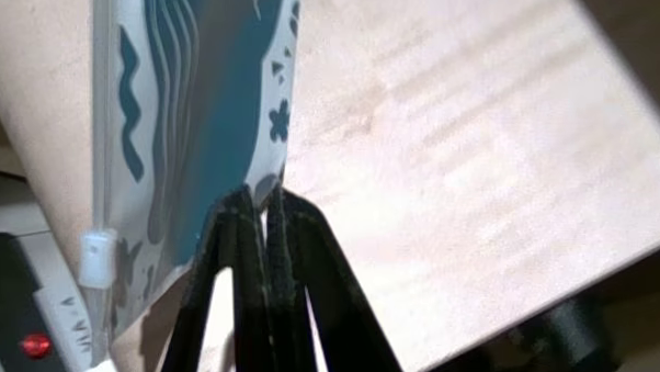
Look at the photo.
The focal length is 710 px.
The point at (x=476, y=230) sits 25.1cm from the camera.
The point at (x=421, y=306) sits 24.2cm from the camera.
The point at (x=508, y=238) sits 25.2cm from the camera.
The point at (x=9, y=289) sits 72.2cm from the camera.
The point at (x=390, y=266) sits 24.5cm from the camera.
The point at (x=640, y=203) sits 26.1cm from the camera.
